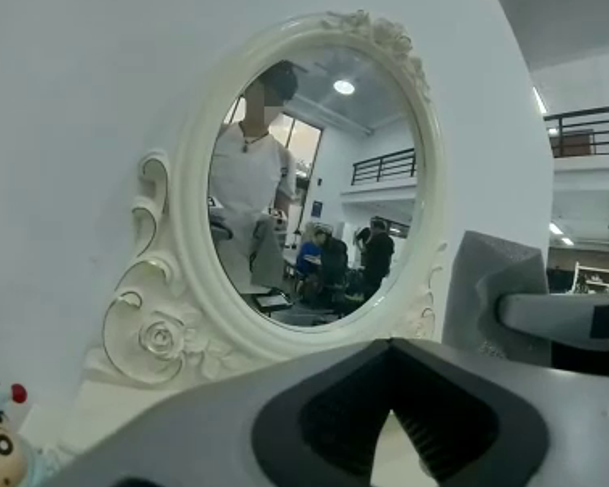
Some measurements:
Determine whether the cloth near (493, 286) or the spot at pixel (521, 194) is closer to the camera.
The cloth near (493, 286), it seems.
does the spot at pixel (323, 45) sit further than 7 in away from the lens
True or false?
True
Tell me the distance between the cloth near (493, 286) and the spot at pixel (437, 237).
It's about 16.9 in.
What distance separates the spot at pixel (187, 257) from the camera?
Close to 13.0 in.
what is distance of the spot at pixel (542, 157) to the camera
36.6 in from the camera.
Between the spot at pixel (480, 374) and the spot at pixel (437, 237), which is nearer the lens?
That's the spot at pixel (480, 374).
